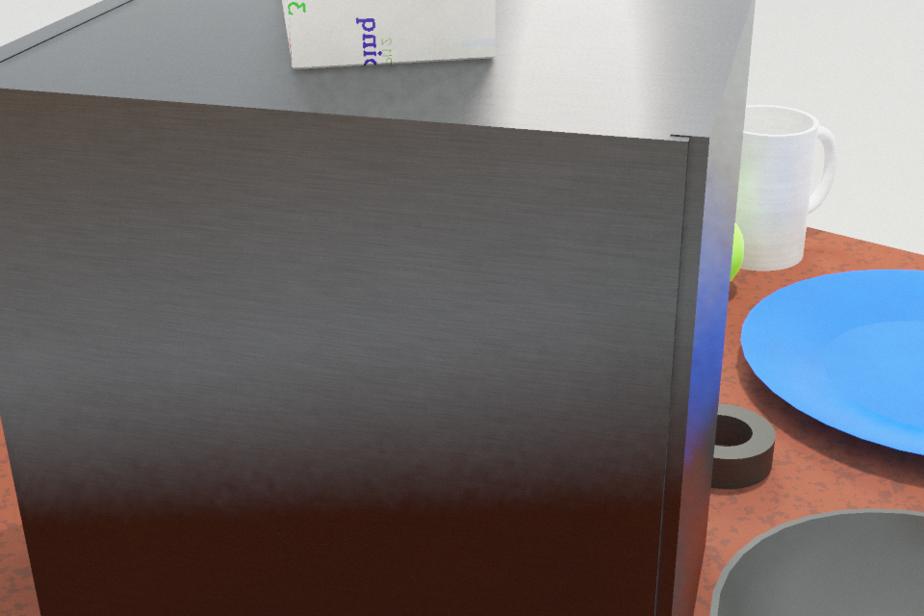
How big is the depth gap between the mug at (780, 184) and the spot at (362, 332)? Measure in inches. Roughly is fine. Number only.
19

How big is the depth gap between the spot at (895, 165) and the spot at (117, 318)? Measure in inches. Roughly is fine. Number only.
116

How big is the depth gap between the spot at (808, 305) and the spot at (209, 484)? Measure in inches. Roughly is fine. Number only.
16

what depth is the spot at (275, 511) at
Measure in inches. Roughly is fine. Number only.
17

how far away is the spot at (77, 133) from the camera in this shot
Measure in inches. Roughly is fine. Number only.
16

